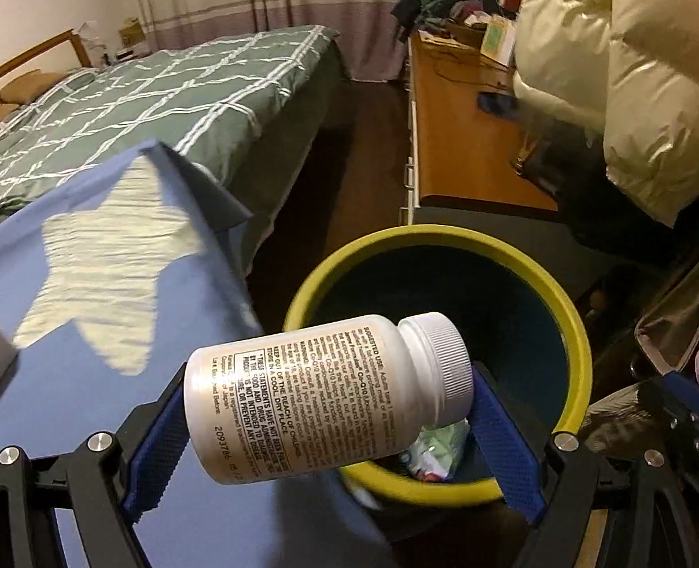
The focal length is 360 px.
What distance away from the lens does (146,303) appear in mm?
210

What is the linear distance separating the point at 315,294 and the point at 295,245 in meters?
1.15

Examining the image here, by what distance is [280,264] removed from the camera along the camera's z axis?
1.33 m

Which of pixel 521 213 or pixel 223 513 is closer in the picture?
pixel 223 513

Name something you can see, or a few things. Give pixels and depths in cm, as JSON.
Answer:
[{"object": "trash bin", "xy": [577, 335], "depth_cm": 23.6}, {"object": "blue tablecloth", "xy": [59, 358], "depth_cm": 17.9}]

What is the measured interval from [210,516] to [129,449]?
0.09m

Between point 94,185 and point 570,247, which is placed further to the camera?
point 570,247

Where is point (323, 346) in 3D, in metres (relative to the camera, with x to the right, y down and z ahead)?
(-0.007, 0.018, 0.100)

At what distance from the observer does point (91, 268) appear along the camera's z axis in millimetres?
231

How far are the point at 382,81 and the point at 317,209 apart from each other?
166.3 centimetres

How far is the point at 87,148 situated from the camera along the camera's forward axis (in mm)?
806

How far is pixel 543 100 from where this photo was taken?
0.930 ft

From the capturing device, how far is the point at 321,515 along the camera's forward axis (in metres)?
0.14

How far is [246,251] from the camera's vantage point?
0.91 m

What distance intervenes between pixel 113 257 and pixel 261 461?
234 mm

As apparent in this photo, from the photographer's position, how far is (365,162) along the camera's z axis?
179.0cm

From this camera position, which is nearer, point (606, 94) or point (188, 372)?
point (188, 372)

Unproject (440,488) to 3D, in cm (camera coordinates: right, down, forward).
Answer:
(5.3, 11.7, 17.5)
